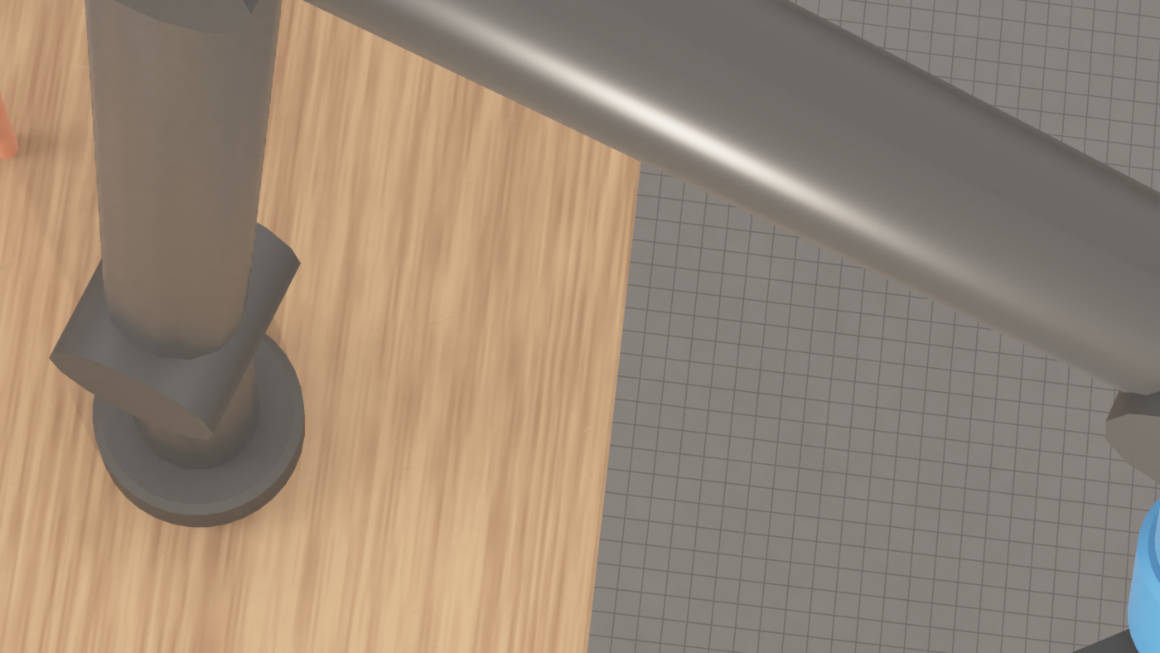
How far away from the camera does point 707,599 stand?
7.085 ft

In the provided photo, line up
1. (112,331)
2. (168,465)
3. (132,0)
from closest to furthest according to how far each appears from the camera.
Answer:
1. (132,0)
2. (112,331)
3. (168,465)

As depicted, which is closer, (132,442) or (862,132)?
(862,132)

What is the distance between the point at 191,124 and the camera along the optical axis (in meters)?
0.91

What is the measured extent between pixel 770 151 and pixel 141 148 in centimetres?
22.2

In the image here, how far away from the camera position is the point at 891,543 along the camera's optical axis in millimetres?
2178

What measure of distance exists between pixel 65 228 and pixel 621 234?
25.7 cm

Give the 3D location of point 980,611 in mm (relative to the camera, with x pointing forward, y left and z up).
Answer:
(2169, -275, -195)

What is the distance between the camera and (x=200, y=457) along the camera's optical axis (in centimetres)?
137.4

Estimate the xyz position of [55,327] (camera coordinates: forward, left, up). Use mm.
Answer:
(1443, 239, -1)

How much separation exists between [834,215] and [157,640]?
2.149ft

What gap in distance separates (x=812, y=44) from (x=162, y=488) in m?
0.64

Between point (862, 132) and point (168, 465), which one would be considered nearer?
point (862, 132)

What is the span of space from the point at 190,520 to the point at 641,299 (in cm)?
84.2

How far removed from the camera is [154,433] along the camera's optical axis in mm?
1348

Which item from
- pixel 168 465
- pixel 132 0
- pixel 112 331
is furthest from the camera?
pixel 168 465

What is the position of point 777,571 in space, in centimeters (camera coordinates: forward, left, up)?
(216.8, -13.5, -16.8)

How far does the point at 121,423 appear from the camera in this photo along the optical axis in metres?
1.40

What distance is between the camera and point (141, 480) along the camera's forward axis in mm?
1392

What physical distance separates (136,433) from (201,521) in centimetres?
4.9

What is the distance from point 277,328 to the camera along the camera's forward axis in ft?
4.76

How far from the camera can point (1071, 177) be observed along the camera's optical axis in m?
0.86

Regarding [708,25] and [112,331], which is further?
[112,331]
